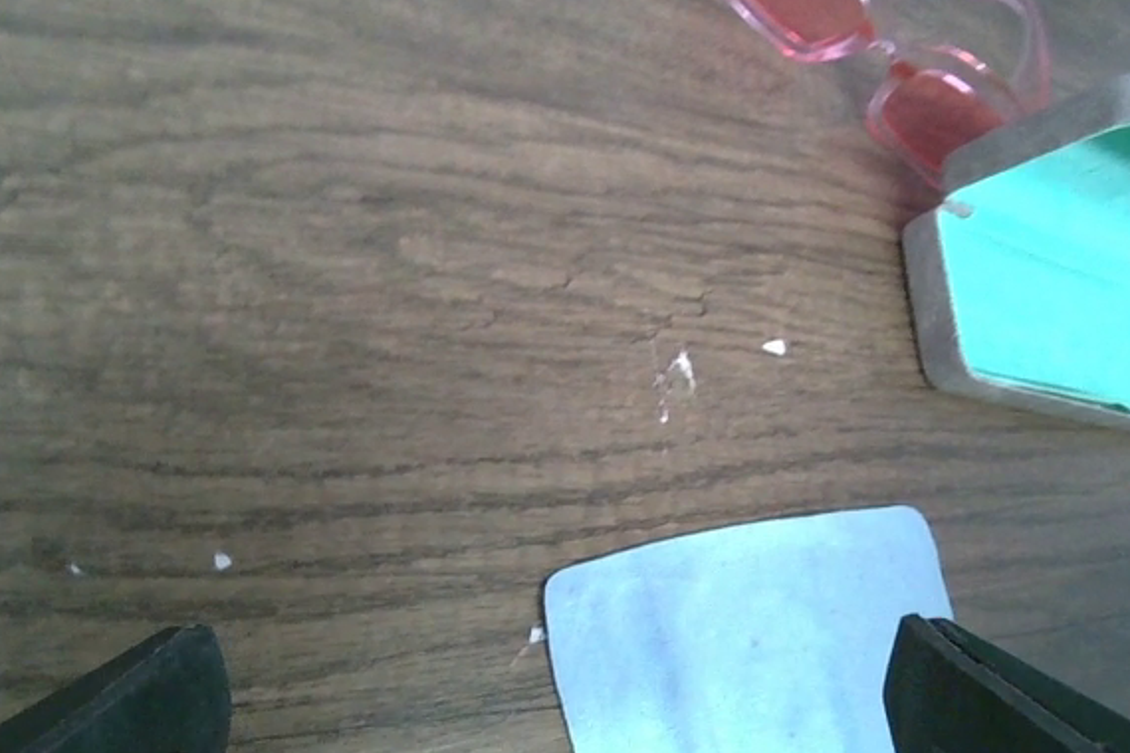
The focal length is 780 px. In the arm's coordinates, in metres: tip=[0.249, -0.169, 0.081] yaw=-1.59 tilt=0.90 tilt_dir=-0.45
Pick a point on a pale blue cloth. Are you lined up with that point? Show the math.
Pale blue cloth: pixel (718, 656)
Spot straight below the gripper: (388, 673)
Gap right in the image ≈ 0.084 m
Gap up in the image ≈ 0.004 m
Image right, in the arm's axes = (cos(yaw), sin(yaw)) = (cos(-1.59), sin(-1.59)) = (-0.019, -1.000)
Image up, in the arm's axes = (-sin(yaw), cos(yaw)) = (1.000, -0.019)
Move = gap right × image right + gap up × image up = 0.084 × (-0.019, -1.000) + 0.004 × (1.000, -0.019) = (0.002, -0.084) m
Goal = tip + move = (0.249, -0.169) + (0.002, -0.084) = (0.251, -0.253) m
Length of the move = √(0.002² + (-0.084)²) = 0.084 m
Lined up (within 0.02 m)? 0.084 ≥ 0.02, so no
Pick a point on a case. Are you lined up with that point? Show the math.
Case: pixel (1045, 260)
Spot straight below the gripper: (388, 673)
Gap right in the image ≈ 0.255 m
Gap up in the image ≈ 0.154 m
Image right, in the arm's axes = (cos(yaw), sin(yaw)) = (cos(-1.59), sin(-1.59)) = (-0.019, -1.000)
Image up, in the arm's axes = (-sin(yaw), cos(yaw)) = (1.000, -0.019)
Move = gap right × image right + gap up × image up = 0.255 × (-0.019, -1.000) + 0.154 × (1.000, -0.019) = (0.149, -0.258) m
Goal = tip + move = (0.249, -0.169) + (0.149, -0.258) = (0.398, -0.427) m
Length of the move = √(0.149² + (-0.258)²) = 0.298 m
Lined up (within 0.02 m)? 0.298 ≥ 0.02, so no
